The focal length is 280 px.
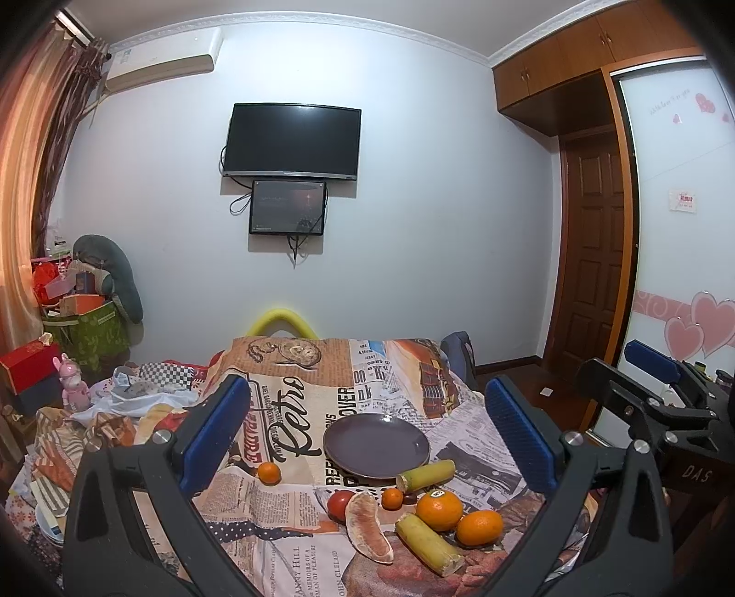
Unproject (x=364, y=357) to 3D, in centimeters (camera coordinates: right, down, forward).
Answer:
(-1.3, 18.2, 83.0)

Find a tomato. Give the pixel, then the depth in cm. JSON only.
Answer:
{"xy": [338, 504], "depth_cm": 29.8}

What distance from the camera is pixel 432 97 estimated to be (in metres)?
1.50

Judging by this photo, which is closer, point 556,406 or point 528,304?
point 556,406

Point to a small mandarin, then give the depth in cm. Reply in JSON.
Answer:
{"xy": [392, 498], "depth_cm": 32.6}

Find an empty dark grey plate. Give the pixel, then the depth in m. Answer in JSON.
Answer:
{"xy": [375, 444], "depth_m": 0.480}

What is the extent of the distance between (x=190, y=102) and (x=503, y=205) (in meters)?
2.19

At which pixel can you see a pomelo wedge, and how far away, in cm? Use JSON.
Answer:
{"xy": [367, 521], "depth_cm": 26.5}

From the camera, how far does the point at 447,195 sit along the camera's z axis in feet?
5.45

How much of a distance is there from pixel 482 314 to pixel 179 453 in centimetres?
205.2

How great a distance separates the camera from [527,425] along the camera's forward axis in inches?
3.19

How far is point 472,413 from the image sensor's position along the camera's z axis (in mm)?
586

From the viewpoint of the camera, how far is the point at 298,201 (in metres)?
1.37

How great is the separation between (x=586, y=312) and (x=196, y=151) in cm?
282.6

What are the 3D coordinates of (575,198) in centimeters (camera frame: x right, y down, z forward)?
(165.0, -77.6, 170.7)

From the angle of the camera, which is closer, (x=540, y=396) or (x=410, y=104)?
(x=410, y=104)

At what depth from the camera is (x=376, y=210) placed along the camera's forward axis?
1.56 metres

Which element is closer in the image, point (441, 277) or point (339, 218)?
point (339, 218)

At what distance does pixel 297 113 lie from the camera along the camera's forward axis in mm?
1271

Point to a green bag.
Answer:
(87, 331)

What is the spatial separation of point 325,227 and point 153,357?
1.34 m

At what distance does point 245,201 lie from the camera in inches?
53.63
